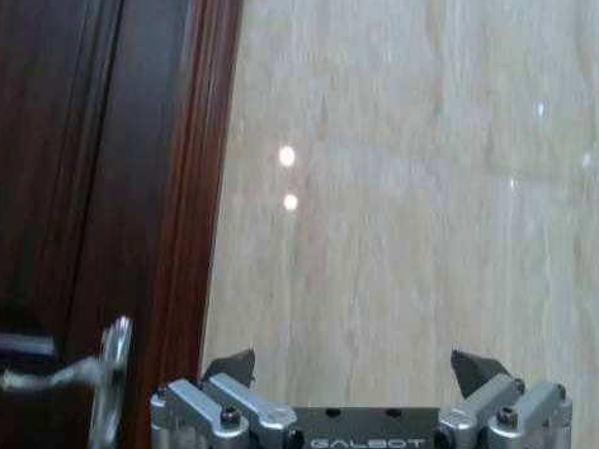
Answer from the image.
When the spot at column 550, row 183 and the spot at column 182, row 160 are compared by camera distance, the farther is the spot at column 550, row 183.
From the viewpoint of this photo, the spot at column 329, row 302 is 526 millimetres away.
The spot at column 515, row 279 sits 524 millimetres from the camera.
By my estimate, the spot at column 468, row 214 is 546 millimetres from the camera.
From where the picture was taken, the spot at column 70, row 345 is about 539 millimetres away.
The camera sees the spot at column 76, row 386 at a depth of 531 millimetres.
